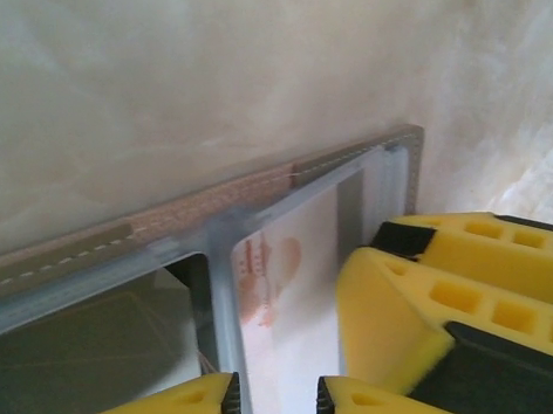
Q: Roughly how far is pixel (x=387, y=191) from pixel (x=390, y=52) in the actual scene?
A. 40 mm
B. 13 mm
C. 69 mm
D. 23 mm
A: A. 40 mm
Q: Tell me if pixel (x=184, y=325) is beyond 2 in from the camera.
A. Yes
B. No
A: A. Yes
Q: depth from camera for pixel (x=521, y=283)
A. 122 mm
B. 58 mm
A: A. 122 mm
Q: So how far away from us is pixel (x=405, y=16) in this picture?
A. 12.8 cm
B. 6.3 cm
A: A. 12.8 cm
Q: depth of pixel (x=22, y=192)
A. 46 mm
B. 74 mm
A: B. 74 mm
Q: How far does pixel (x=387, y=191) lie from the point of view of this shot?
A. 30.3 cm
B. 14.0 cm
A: B. 14.0 cm
